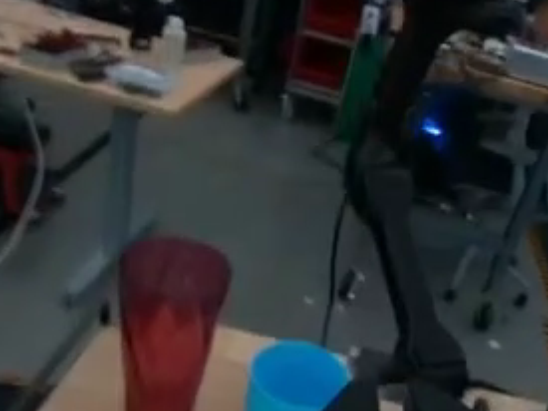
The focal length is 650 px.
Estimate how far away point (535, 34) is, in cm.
281.9
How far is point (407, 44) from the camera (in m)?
0.717
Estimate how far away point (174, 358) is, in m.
0.531
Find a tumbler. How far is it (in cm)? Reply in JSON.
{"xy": [174, 328], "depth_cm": 51.5}
